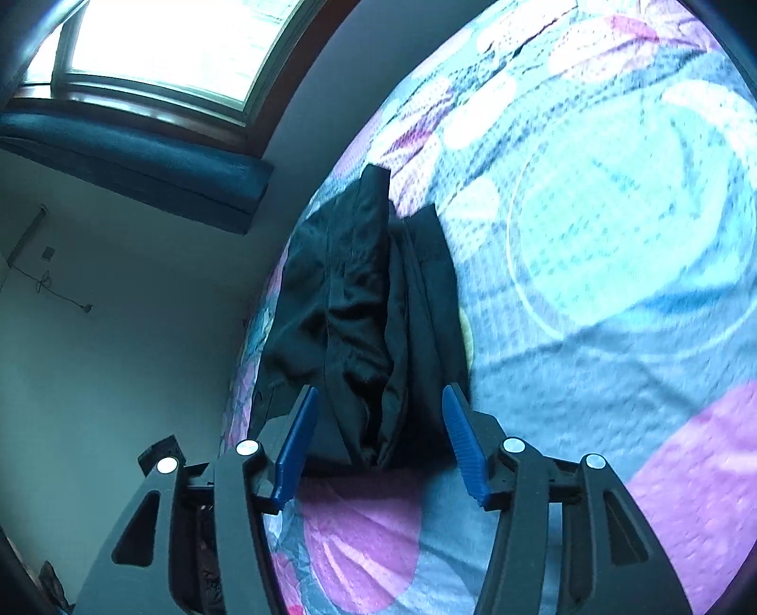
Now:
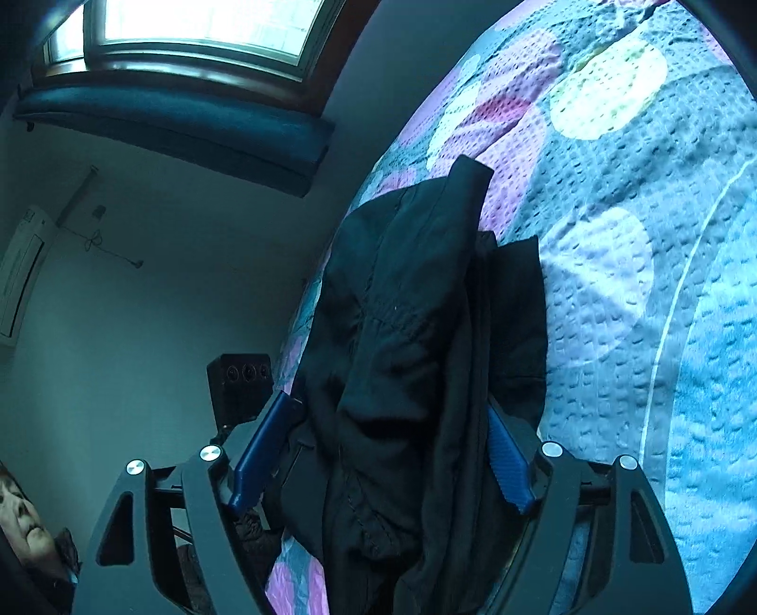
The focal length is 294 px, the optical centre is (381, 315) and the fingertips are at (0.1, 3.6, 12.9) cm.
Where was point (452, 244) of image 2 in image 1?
[376, 213]
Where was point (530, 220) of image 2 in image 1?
[431, 200]
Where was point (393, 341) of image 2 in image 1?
[356, 266]
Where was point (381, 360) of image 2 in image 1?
[350, 278]
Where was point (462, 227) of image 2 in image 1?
[380, 203]
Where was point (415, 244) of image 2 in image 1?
[352, 217]
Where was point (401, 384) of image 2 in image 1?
[364, 287]
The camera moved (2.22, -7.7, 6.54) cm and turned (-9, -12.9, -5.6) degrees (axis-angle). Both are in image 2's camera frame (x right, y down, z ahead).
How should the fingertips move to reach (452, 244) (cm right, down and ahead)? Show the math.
In image 1: (376, 213)
Lens distortion: too large to triangulate
Depth ≈ 11.9 cm
Right of the camera ≈ 3.0 cm
Down from the camera ≈ -3.0 cm
Offset = (right, down, depth) - fingertips = (3.0, -3.0, 11.9) - (0.1, 3.6, 12.9) = (2.9, -6.6, -1.0) cm
Would closing now pinch that exact spot? no
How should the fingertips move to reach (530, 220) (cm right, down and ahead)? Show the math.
In image 1: (431, 200)
Lens distortion: large, but it has little effect on this depth
Corrected for the turn = (431, 200) rotated by (9, 12.9, 5.6) degrees = (526, 141)
Shift in y = 141 - 220 = -79 px
Pixels from centre = 141 - 315 = -174 px
Depth = (focal length * move down - pixels from centre * move ahead) / shift = (294 * (-7.7) - (-174) * 6.54) / (-79) = (-2263.8 - (-1137.96)) / (-79) = -1125.84 / (-79) = 14.3 cm
Right of the camera ≈ 8.4 cm
Down from the camera ≈ -5.3 cm
Offset = (right, down, depth) - fingertips = (8.4, -5.3, 14.3) - (0.1, 3.6, 12.9) = (8.3, -8.9, 1.4) cm
Would closing now pinch that exact spot? no
